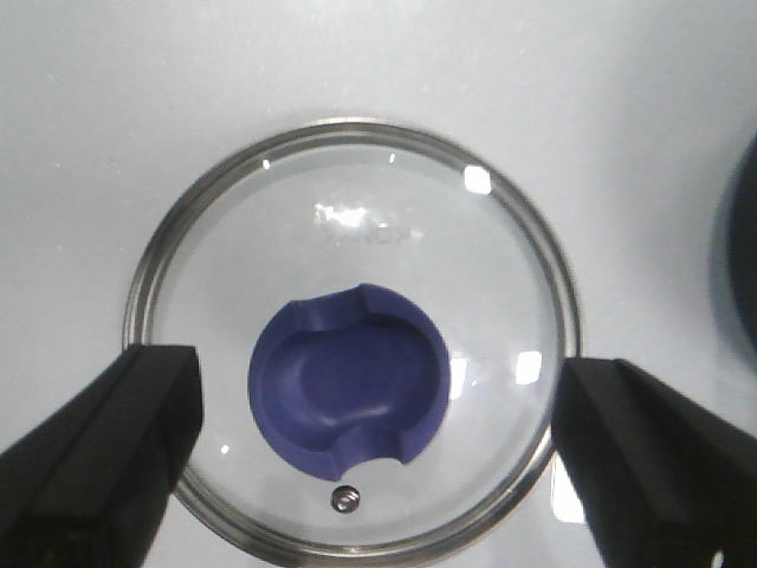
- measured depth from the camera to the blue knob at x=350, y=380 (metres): 0.177
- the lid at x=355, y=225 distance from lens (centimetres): 22.5
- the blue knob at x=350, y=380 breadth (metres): 0.060
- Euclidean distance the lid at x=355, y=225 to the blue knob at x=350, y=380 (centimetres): 6.9
